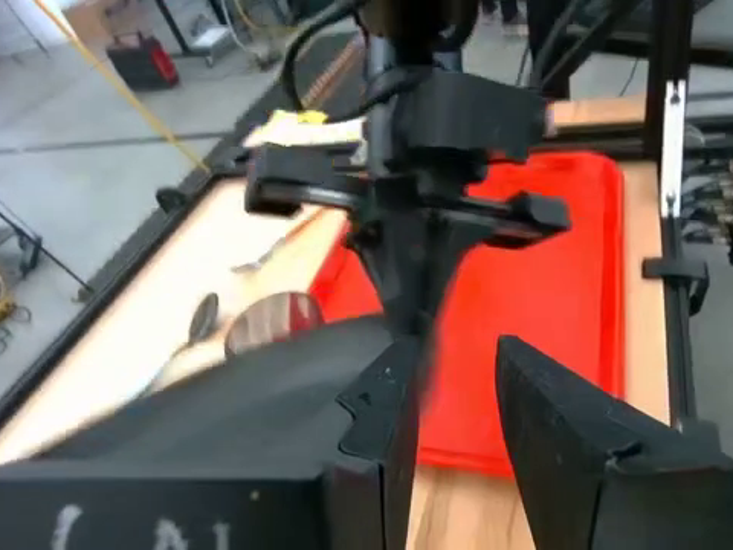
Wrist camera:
Does point (600, 184) lie farther from the camera than point (507, 211)?
Answer:
Yes.
Depth to point (365, 321), please. Report lengths in m. Number only.
Answer:
0.272
How much greater is the camera distance to point (503, 472) than to point (399, 350) (m)? Number only.
Answer:
0.292
Work out how far point (38, 200) is from the camera's viewpoint. Report lengths in m. Number only.
Answer:
3.327
is point (72, 136) closer than 2m to the camera
Answer:
No.
